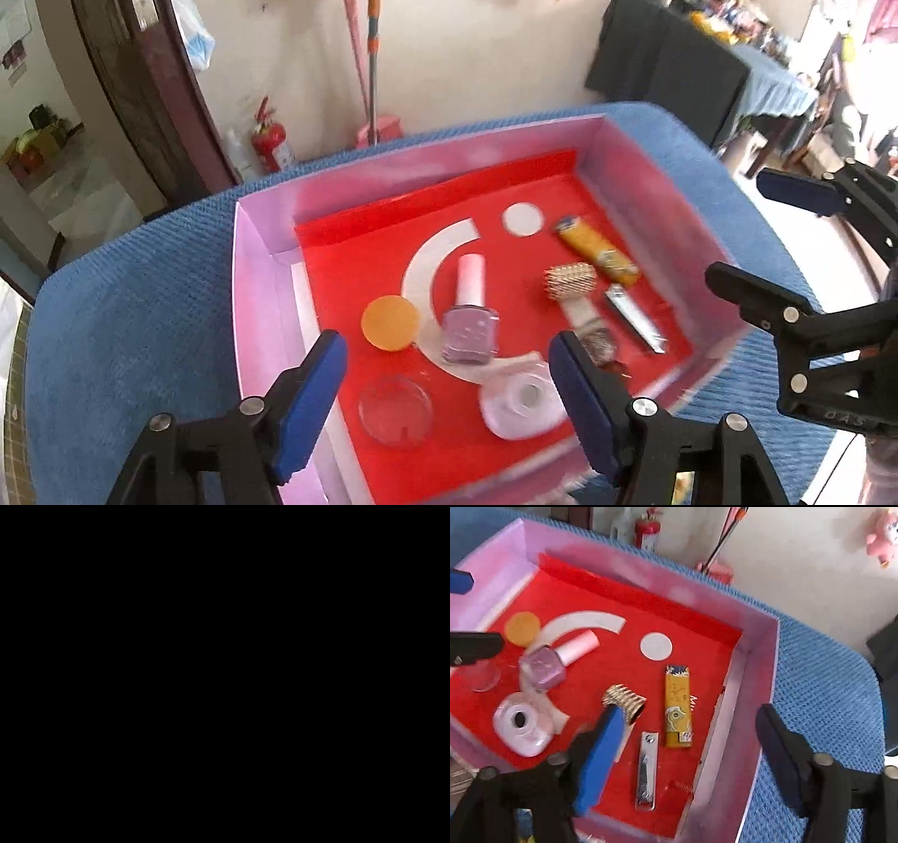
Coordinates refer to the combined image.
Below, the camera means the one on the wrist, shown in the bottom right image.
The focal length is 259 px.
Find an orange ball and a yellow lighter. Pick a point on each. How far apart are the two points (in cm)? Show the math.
Orange ball: at (522, 628), depth ≈ 21.1 cm
Yellow lighter: at (678, 706), depth ≈ 21.5 cm
Difference in the image plane ≈ 16.5 cm
Depth difference = 21.5 - 21.1 = 0.4 cm
Distance = sqrt(difference in the image plane^2 + depth difference^2) = sqrt(16.5^2 + 0.4^2) = 16.5 cm
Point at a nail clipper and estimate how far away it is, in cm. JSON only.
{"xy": [647, 770], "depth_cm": 18.2}
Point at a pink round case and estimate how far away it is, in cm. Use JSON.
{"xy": [522, 725], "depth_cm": 15.8}
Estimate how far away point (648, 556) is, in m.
0.34
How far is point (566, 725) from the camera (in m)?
0.19
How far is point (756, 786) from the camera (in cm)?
20.5
